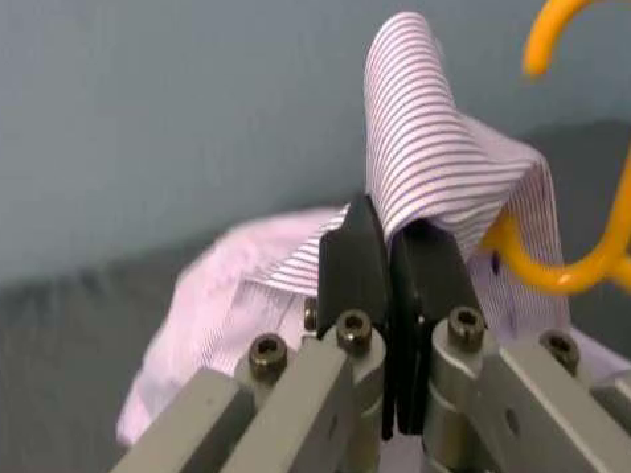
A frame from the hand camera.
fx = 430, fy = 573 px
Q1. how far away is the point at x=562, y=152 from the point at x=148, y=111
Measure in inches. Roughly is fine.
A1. about 23 inches

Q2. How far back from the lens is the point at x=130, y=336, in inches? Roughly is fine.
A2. about 23 inches

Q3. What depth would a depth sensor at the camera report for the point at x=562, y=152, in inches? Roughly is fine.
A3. about 25 inches

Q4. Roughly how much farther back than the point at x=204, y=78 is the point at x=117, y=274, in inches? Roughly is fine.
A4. about 4 inches

